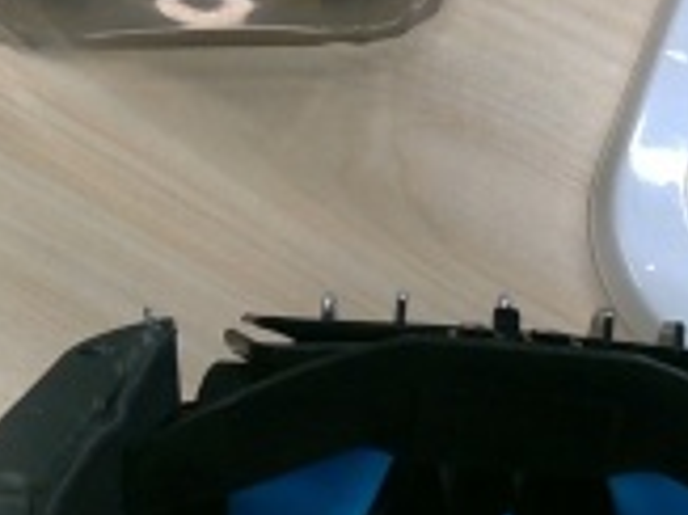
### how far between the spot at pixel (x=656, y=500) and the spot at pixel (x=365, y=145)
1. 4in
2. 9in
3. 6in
3. 6in

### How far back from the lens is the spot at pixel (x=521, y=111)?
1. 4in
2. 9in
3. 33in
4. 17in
2. 9in

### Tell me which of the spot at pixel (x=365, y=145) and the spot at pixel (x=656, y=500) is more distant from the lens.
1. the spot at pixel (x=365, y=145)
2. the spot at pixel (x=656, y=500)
1. the spot at pixel (x=365, y=145)

